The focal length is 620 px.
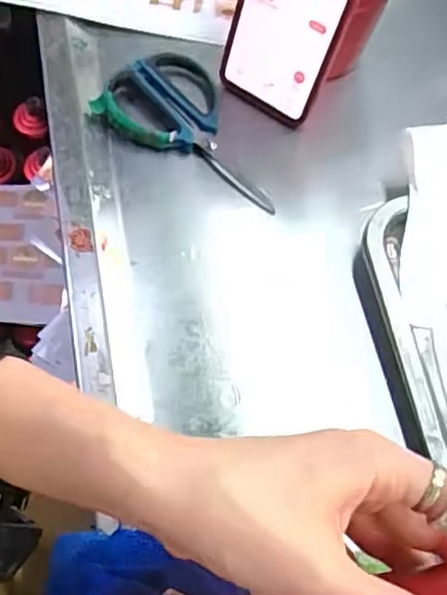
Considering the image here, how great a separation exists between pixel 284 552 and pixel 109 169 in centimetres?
34.9

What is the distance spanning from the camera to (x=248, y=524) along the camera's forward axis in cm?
20.8

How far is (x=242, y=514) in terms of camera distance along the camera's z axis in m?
0.209

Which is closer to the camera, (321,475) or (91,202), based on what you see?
(321,475)

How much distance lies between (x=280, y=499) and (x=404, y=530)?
0.250ft

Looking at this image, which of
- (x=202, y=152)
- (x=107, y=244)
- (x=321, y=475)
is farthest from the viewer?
(x=202, y=152)

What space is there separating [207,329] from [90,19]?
30.7 cm

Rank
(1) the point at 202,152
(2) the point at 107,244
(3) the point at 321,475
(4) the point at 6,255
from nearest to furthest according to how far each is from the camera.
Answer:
(3) the point at 321,475
(2) the point at 107,244
(1) the point at 202,152
(4) the point at 6,255

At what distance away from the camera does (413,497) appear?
0.235 m

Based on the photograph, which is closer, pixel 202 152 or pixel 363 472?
pixel 363 472

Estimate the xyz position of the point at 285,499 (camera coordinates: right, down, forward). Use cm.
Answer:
(2.2, 7.2, 21.5)

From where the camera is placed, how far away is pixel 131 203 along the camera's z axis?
0.476 metres

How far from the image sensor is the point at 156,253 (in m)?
0.452

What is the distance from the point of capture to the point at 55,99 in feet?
1.656

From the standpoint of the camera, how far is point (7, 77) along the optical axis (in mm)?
1147

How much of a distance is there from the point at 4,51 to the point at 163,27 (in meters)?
0.653

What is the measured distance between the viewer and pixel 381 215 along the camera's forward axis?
46.2cm

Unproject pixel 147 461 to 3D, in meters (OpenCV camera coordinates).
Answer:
(-0.028, 0.061, 0.222)

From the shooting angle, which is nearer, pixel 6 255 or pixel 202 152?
pixel 202 152

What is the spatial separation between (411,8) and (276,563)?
2.173 ft

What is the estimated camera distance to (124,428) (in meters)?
0.235

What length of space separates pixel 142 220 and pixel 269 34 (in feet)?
0.536

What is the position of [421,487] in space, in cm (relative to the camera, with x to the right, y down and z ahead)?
(7.4, 7.3, 23.4)
